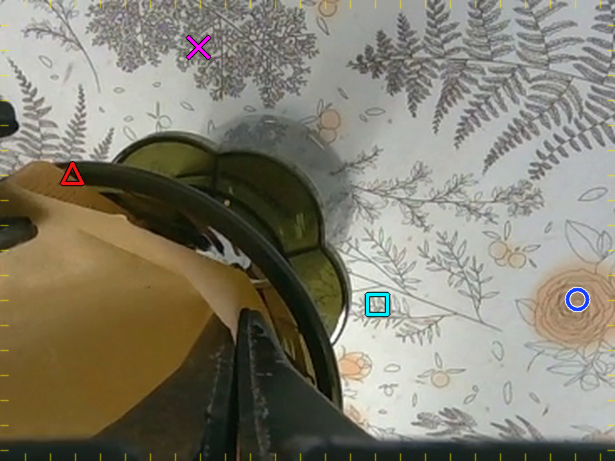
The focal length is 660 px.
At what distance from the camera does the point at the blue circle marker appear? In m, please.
0.338 m

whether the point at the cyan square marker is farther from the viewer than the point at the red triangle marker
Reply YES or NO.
YES

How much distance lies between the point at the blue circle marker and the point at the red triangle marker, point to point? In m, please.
0.278 m

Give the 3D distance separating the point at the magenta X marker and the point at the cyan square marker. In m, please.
0.162 m

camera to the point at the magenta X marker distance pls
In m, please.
0.329 m

